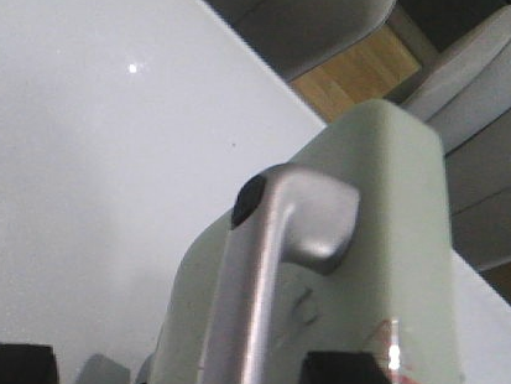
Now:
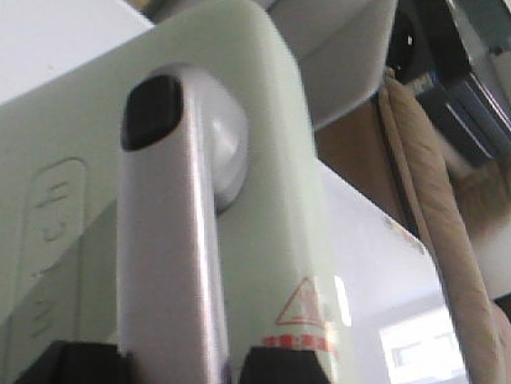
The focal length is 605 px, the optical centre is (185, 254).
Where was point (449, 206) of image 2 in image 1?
out of view
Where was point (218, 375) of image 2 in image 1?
moved
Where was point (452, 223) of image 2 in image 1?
out of view
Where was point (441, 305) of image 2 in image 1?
out of view
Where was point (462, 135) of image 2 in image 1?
out of view
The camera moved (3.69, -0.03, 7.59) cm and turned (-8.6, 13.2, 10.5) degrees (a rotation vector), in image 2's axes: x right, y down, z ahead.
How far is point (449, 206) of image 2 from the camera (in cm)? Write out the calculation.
Match in image 1: out of view, so can't triangulate
Estimated depth: about 161.1 cm
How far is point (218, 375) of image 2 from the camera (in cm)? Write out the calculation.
Match in image 1: it moved, so can't triangulate
Estimated depth: about 10.1 cm
